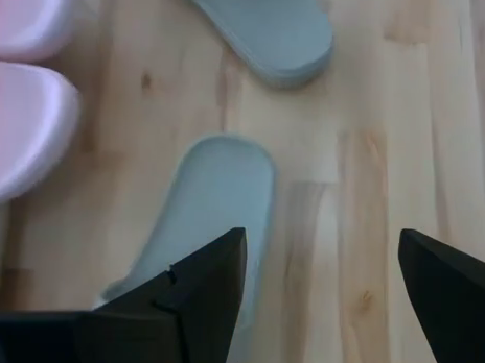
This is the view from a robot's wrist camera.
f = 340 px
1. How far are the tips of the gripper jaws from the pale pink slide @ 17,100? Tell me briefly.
About 23.2 centimetres straight-line.
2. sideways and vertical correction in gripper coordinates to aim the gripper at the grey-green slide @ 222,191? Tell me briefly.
Shift 6.6 centimetres left and 4.0 centimetres down.
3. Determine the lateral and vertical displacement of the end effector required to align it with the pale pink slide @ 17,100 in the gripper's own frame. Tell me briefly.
Go 19.1 centimetres left and 3.2 centimetres up.
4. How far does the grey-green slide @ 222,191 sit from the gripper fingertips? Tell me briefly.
16.8 centimetres away.
